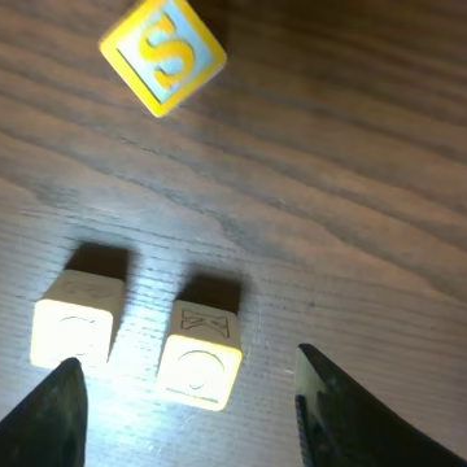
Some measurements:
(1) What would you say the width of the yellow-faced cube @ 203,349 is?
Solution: 3.0 centimeters.
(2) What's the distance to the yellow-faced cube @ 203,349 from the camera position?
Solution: 16.2 centimeters.
